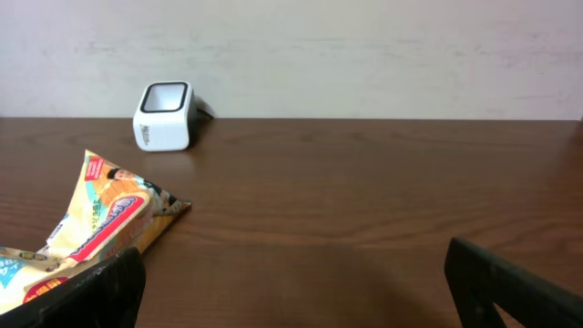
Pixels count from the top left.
Operator: Drag the white barcode scanner horizontally toward the nearest side edge of the frame. Which of its sides is at the front, right or left?
Robot: left
Operator: For an observer way out past the white barcode scanner and the snack packet @ (122, 210), facing the camera, which would be the background object, the snack packet @ (122, 210) or the white barcode scanner?
Robot: the snack packet
Operator: If x were measured leftward from the right edge, which of the snack packet @ (122, 210) and the image centre would have the higher x, the object or the centre?
Robot: the object
Operator: Imagine walking toward the camera from a point far beyond both objects along its line of sight. Which would you reach second, the white barcode scanner or the snack packet @ (122, 210)?
Robot: the snack packet
Operator: Which is nearer to bumping into the top border of the picture: the white barcode scanner or the snack packet @ (122, 210)?
Robot: the white barcode scanner
